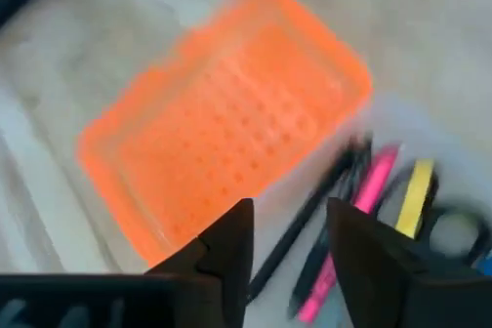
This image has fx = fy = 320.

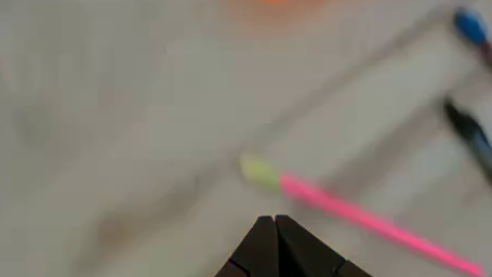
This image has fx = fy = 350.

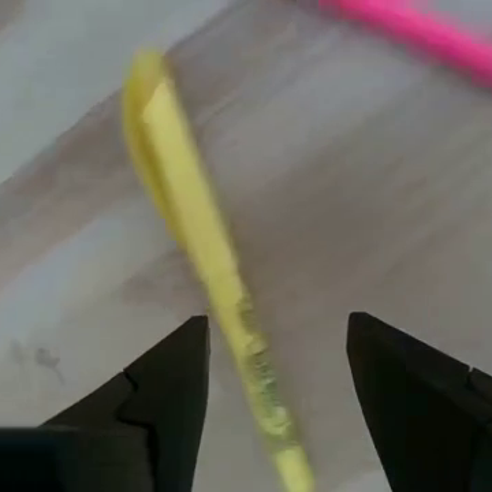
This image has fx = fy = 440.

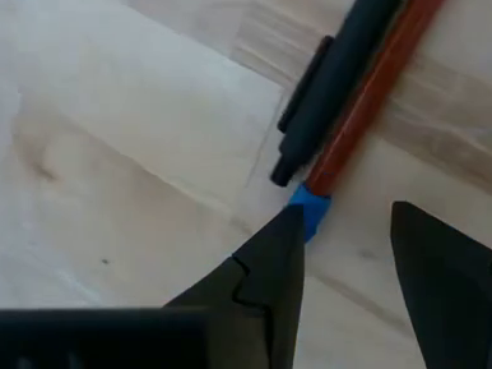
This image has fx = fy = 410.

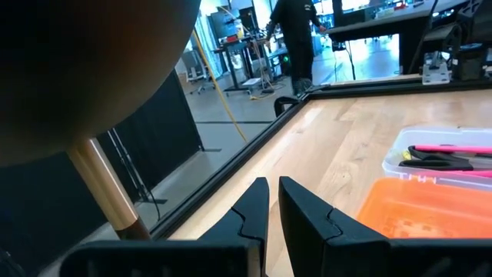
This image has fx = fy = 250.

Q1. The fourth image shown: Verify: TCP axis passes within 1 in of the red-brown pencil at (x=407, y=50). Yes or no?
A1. No.

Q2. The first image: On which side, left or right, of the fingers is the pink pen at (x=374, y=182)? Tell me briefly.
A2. Right for the pink pen at (x=374, y=182).

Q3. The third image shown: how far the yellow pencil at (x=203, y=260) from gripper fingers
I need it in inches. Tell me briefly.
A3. The gap is 1.0 in.

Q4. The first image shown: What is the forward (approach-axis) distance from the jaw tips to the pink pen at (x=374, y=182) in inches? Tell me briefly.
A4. That'd be 3.4 in.

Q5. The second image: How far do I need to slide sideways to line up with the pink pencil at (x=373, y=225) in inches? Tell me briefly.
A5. Should be 3.0 in right.

